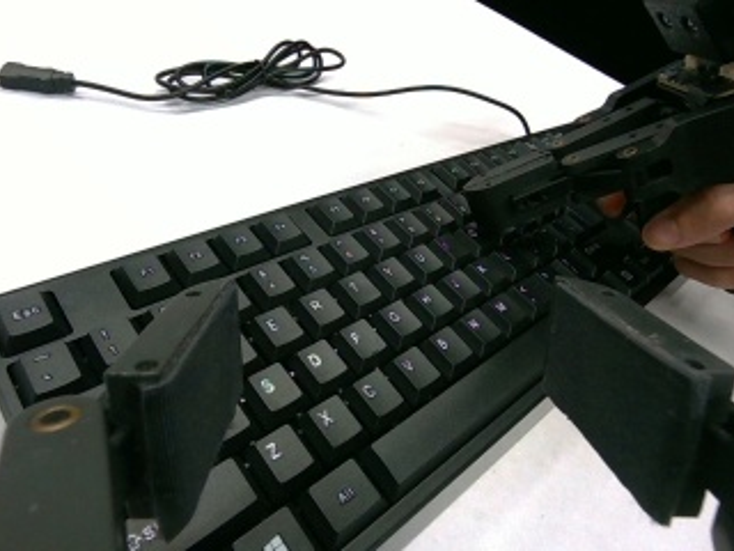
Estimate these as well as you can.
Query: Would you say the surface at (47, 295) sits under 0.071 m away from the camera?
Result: No
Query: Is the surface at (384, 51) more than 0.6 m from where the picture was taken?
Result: No
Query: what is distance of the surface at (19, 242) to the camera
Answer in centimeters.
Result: The surface at (19, 242) sits about 19.2 cm away.
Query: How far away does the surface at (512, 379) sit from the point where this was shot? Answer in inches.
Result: 7.4 in from the camera.
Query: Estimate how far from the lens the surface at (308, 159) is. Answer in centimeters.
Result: About 28.5 cm.
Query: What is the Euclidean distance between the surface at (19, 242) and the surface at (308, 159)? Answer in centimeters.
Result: 14.9 cm or so.
